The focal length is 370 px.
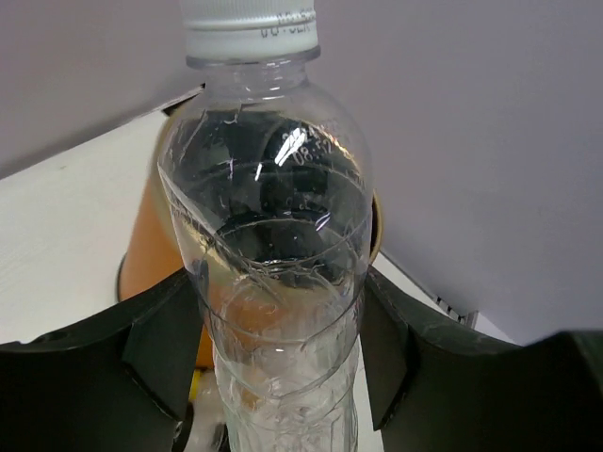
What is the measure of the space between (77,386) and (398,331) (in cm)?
6.5

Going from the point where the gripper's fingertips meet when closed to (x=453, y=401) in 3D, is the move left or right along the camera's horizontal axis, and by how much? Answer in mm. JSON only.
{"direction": "right", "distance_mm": 30}

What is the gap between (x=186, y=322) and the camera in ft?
0.394

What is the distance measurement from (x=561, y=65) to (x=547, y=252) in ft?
1.042

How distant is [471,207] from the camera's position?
2.204ft

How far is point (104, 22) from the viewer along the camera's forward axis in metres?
0.442

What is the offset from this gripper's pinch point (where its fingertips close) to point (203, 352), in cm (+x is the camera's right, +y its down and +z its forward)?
(-10.2, 13.0, 28.9)

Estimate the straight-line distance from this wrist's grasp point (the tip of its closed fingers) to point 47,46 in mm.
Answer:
428

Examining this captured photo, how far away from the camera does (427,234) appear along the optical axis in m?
0.748

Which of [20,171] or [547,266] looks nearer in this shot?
[20,171]

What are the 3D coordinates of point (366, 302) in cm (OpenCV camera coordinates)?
(2.4, 2.5, 12.6)

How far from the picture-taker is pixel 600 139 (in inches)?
20.58

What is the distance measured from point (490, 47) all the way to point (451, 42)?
0.176 ft

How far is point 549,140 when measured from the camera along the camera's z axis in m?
0.553

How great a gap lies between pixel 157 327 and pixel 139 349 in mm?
11

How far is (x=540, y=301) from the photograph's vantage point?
71.0 cm

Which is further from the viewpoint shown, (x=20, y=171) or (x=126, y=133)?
(x=126, y=133)

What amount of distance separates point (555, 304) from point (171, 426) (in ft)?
2.628

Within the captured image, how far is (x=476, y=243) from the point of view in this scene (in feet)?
2.317

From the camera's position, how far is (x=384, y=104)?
0.642 metres

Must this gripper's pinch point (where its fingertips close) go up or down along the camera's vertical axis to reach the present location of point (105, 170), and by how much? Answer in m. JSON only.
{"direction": "up", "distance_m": 0.106}

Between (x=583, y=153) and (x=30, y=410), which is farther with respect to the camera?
(x=583, y=153)

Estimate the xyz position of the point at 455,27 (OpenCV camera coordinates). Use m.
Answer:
(0.234, -0.293, 0.531)

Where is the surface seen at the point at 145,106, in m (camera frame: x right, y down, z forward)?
(-0.261, -0.215, 0.645)

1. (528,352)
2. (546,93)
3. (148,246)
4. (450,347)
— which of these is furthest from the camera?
(546,93)

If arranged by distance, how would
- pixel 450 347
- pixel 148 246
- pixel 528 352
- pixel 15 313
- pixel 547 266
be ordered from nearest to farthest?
pixel 528 352
pixel 450 347
pixel 148 246
pixel 15 313
pixel 547 266

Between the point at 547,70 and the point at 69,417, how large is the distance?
645mm
